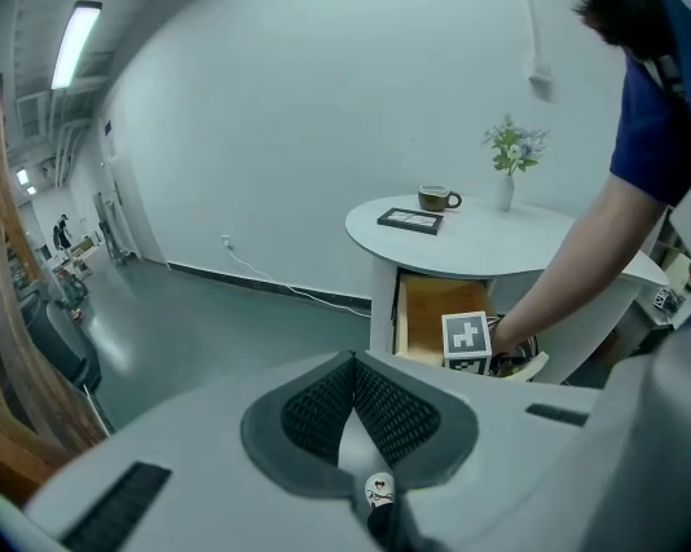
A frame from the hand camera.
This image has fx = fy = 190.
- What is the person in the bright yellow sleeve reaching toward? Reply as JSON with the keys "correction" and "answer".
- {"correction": "The sleeve is blue, not bright yellow.", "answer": "The person is reaching toward the open drawer under the white table."}
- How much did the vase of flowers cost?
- Can't tell from the photo.
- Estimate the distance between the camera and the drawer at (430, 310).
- The camera is 20.6 in from the drawer at (430, 310).
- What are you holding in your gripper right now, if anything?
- Nothing, it's empty.
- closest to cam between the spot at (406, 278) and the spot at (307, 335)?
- The spot at (406, 278), it seems.
